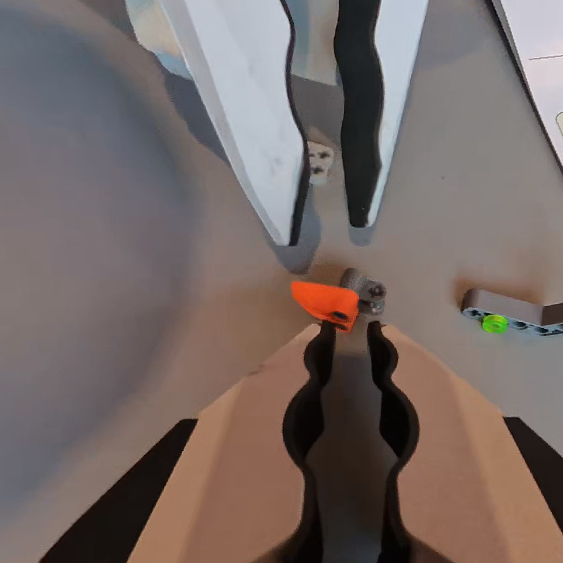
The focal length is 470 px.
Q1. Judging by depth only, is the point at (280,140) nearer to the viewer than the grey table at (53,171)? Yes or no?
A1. Yes

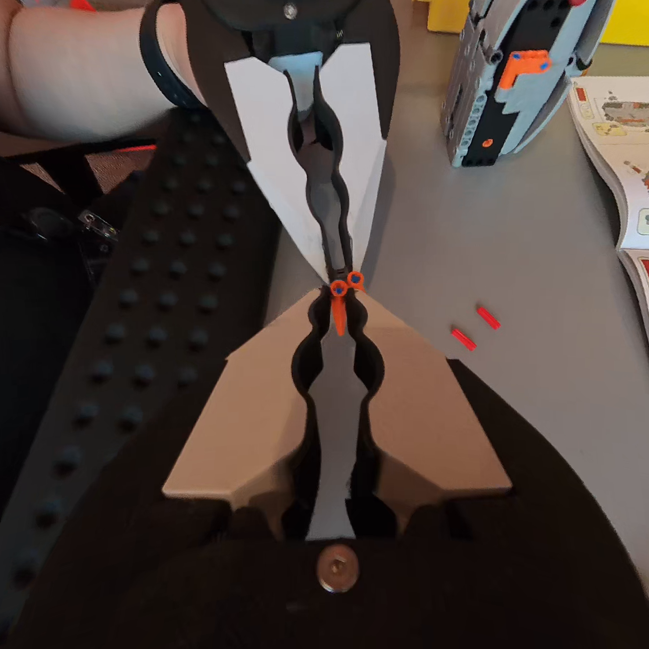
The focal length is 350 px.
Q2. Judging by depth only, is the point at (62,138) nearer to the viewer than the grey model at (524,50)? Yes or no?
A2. No

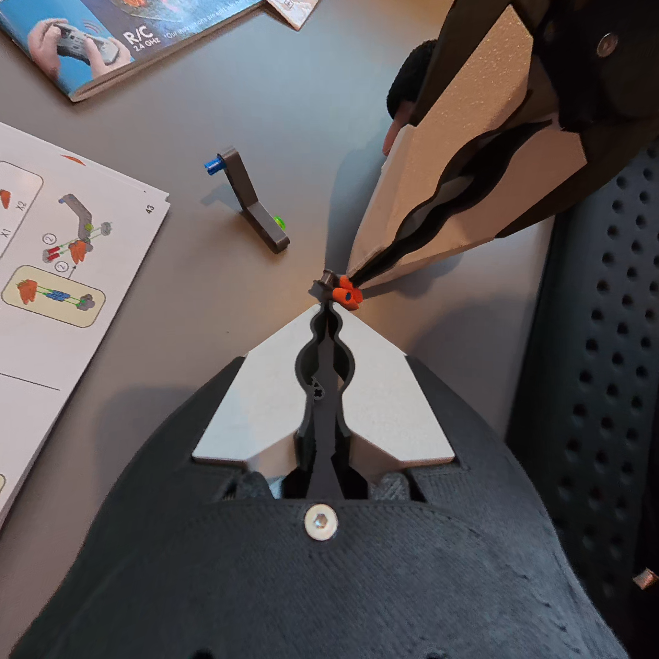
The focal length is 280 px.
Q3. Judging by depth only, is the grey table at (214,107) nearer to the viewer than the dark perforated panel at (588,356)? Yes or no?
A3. Yes

